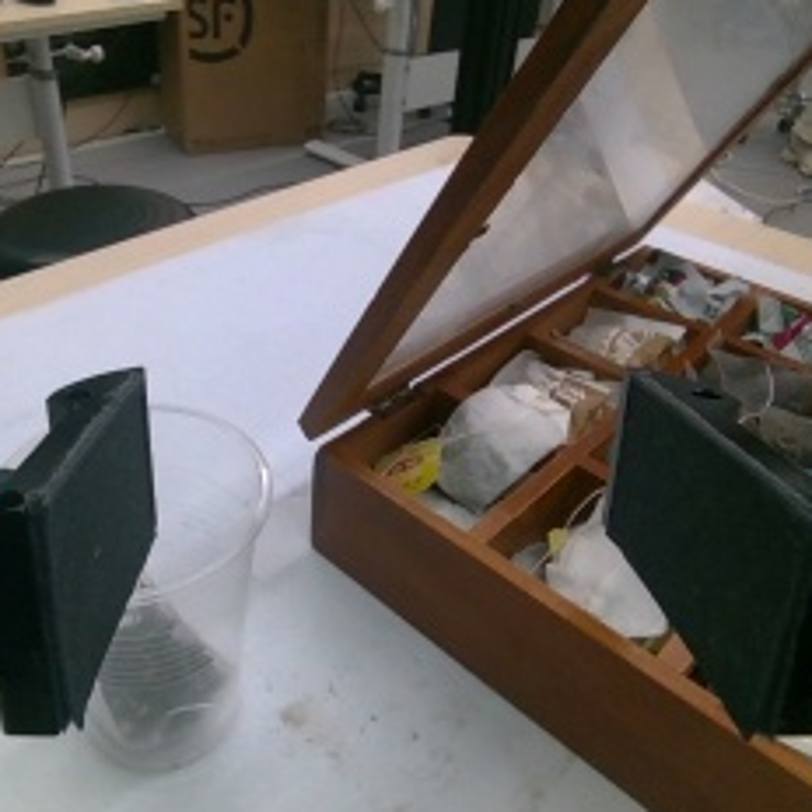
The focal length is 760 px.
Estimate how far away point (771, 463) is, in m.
0.08
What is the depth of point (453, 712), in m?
0.25
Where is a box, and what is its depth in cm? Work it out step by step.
Position in the image: (246, 36)
Opposite edges: (162, 73), (323, 73)
Span in the image = 323 - 162 = 161 px
True span ≈ 55.2 cm
Depth = focal length * true span / span in the image = 760 * 55.2 / 161 = 260.6 cm
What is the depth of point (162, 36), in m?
2.50
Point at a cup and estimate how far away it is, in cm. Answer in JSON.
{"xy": [162, 705], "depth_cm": 20.1}
